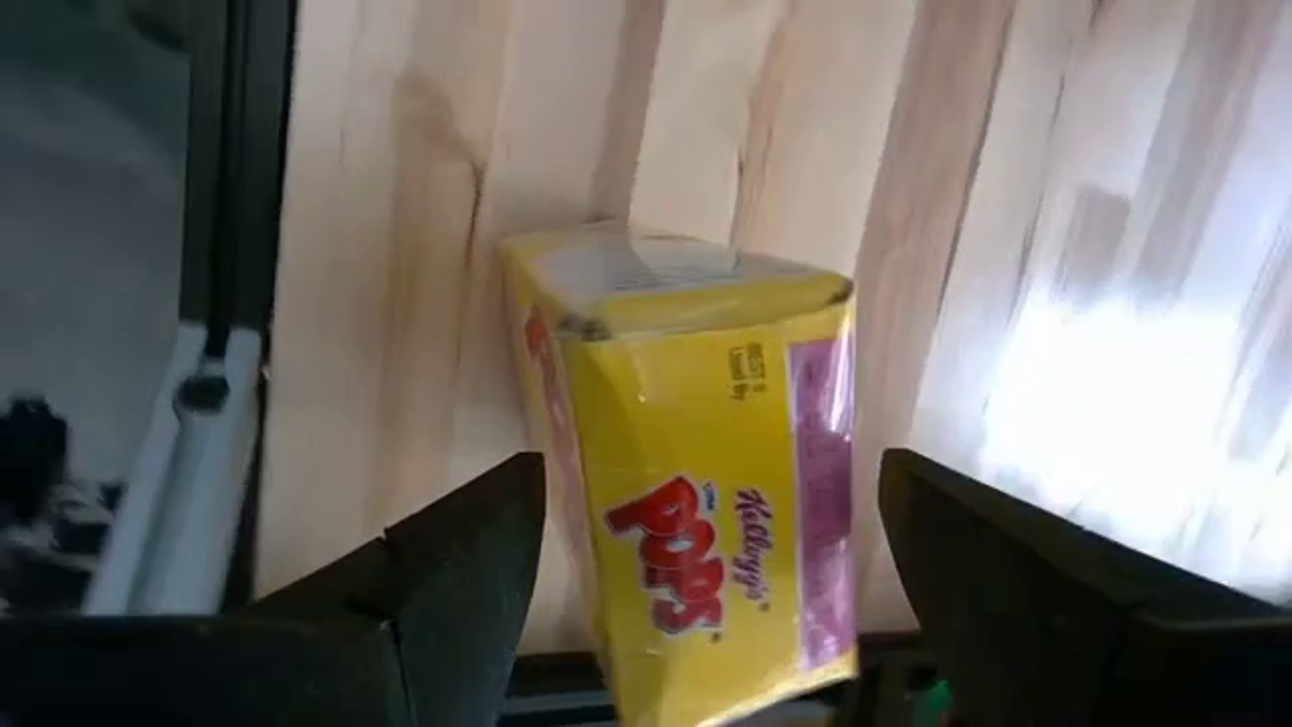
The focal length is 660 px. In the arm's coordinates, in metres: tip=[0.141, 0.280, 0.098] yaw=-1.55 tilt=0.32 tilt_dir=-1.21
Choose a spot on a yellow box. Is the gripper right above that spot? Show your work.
Yellow box: at (683, 342)
Spot straight below the gripper: (718, 475)
Offset right in the picture: about -0.007 m
Offset up in the picture: about 0.024 m
Picture right, in the arm's axes = (cos(yaw), sin(yaw)) = (cos(-1.55), sin(-1.55)) = (0.021, -1.000)
Picture up, in the arm's axes = (-sin(yaw), cos(yaw)) = (1.000, 0.021)
Move = offset right * picture right + offset up * picture up = -0.007 * (0.021, -1.000) + 0.024 * (1.000, 0.021) = (0.024, 0.008) m
Goal = tip + move = (0.141, 0.280) + (0.024, 0.008) = (0.165, 0.288) m
Distance to move = sqrt(0.024^2 + 0.008^2) = 0.025 m
Lined up (within 0.02 m)? 0.025 >= 0.02, so no
